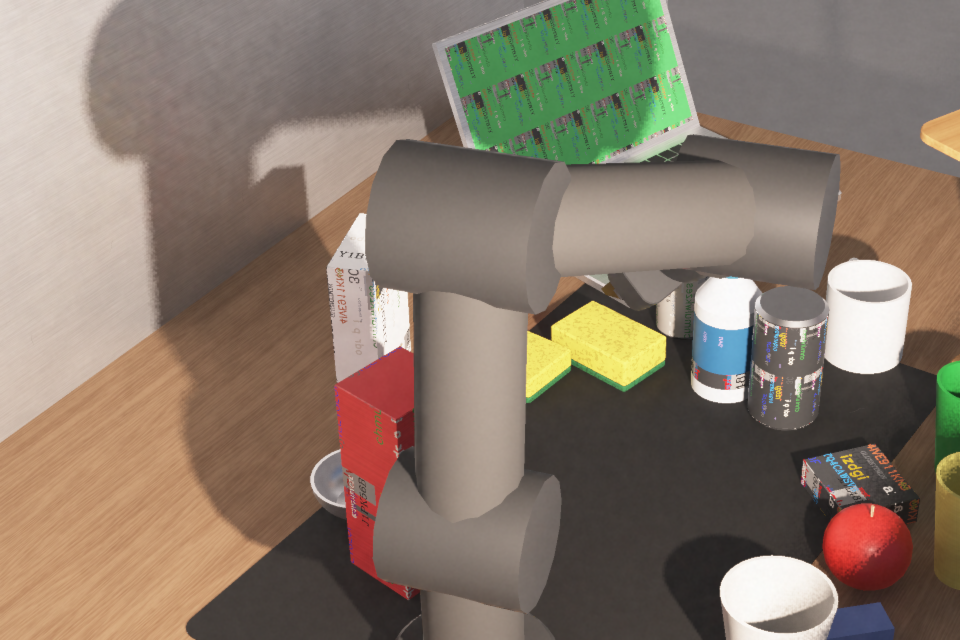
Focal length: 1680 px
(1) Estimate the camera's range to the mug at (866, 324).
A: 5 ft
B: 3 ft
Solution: A
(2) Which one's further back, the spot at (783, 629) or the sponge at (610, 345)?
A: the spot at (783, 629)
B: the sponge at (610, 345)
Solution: B
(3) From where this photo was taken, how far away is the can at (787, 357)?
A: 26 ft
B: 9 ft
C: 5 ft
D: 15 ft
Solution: C
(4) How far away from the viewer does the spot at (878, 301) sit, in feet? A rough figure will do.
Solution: 5 ft
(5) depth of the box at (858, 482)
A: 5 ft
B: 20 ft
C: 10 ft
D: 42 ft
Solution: A
